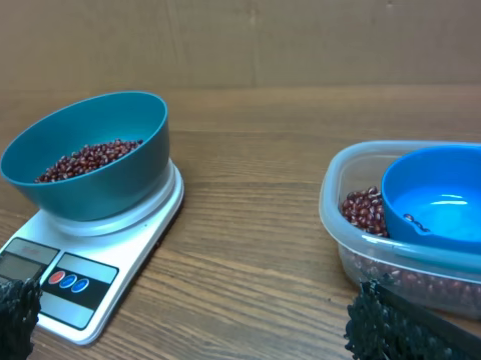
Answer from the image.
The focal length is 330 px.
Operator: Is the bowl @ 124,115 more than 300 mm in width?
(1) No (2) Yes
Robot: 1
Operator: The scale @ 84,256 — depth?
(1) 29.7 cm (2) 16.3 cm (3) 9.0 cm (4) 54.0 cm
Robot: 1
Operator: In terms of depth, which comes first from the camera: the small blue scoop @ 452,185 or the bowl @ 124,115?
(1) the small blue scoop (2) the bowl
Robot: 1
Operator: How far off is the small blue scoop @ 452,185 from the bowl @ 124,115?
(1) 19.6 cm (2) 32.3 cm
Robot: 2
